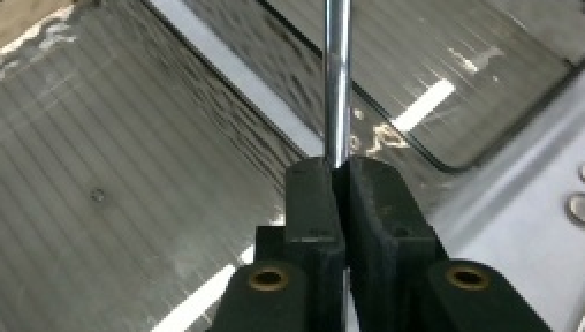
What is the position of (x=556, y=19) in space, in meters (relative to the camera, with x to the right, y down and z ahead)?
(0.156, -0.087, 0.292)

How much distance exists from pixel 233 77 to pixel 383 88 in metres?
0.091

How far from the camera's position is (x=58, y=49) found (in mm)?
315

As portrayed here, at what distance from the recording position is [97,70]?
12.13 inches

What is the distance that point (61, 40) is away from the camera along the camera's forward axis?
0.318m

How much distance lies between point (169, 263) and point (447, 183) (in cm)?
14.5

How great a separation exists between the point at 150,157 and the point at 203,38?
8.8 centimetres

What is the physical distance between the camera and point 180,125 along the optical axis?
0.954 ft

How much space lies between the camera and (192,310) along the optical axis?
249 mm

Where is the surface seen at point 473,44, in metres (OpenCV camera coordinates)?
(0.113, -0.076, 0.311)

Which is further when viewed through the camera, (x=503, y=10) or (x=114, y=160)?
(x=503, y=10)

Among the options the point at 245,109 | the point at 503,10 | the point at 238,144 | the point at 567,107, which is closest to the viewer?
the point at 245,109

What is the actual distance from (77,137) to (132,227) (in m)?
0.067

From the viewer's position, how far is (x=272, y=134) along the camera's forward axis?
0.692 ft

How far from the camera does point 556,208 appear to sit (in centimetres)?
26.9

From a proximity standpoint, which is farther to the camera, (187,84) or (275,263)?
(187,84)

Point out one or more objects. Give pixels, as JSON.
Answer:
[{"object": "thin metal rod", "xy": [337, 26]}]

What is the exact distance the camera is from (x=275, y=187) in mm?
273
